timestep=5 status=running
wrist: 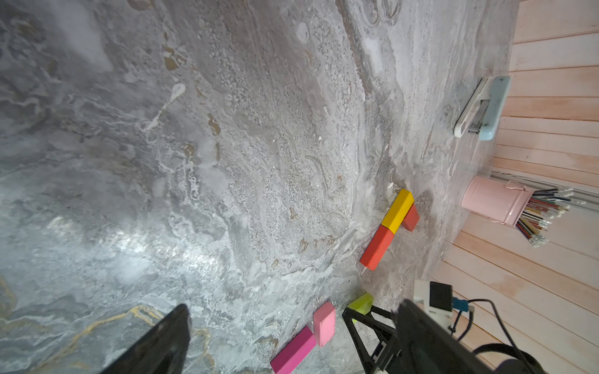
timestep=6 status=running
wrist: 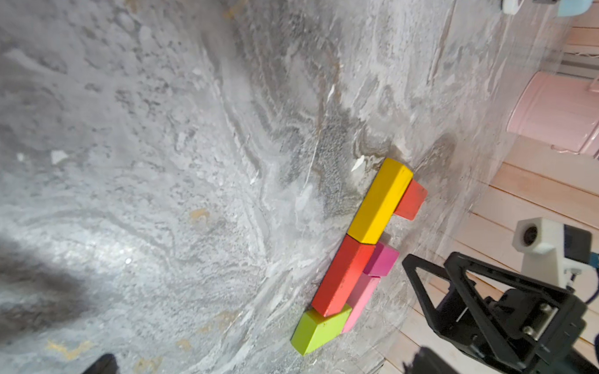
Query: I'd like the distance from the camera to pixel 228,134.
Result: Close to 10.7 cm.
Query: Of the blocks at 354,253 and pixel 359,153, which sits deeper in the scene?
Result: The blocks at 354,253 lies farther out.
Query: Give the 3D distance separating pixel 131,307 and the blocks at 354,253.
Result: Roughly 15.6 cm in a straight line.
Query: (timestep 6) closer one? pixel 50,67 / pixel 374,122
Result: Pixel 50,67, it seems.
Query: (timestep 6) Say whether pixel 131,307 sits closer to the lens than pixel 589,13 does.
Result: Yep.
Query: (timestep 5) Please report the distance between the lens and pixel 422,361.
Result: Estimated at 8.1 cm.
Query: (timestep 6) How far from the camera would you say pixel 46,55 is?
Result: Roughly 6.0 cm from the viewpoint.
